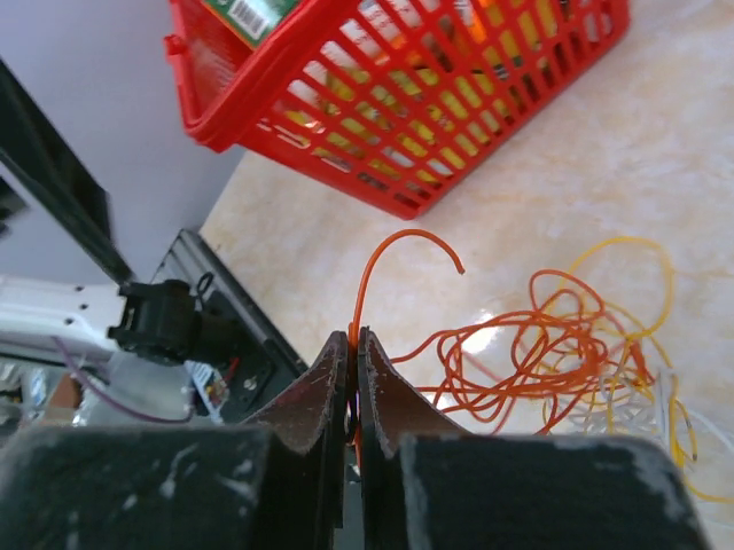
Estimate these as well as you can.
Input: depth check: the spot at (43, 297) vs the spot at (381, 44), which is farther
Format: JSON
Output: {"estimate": "spot at (43, 297)"}
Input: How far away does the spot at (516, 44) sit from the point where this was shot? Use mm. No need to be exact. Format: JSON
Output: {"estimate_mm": 334}
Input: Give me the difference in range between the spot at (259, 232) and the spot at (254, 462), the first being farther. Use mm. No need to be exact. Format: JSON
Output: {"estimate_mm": 611}
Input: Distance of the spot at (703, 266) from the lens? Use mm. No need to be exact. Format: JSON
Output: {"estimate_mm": 293}
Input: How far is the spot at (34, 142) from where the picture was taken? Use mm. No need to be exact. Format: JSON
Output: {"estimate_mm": 152}
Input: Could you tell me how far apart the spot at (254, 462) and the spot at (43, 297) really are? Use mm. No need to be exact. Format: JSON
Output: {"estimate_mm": 526}
